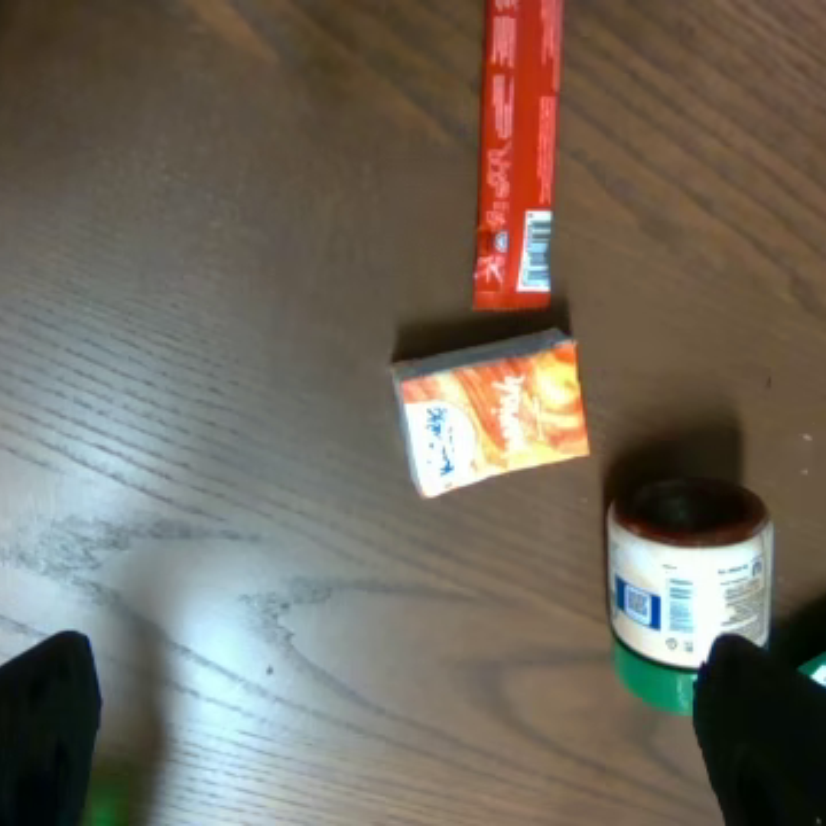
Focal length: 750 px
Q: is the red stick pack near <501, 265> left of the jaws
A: No
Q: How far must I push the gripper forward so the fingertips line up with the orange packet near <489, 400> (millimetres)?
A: 195 millimetres
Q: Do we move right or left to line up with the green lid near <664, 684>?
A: Right
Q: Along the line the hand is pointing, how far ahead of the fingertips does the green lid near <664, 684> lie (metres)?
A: 0.164 metres
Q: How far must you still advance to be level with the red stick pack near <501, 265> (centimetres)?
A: 22.6 centimetres
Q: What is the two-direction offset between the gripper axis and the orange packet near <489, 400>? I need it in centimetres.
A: Right 3.9 centimetres and down 5.2 centimetres
